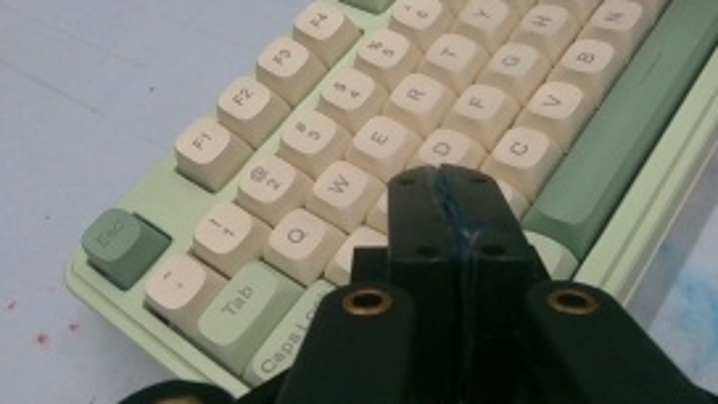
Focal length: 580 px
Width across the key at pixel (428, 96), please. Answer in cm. 1.7 cm
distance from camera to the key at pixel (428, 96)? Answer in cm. 17.0 cm
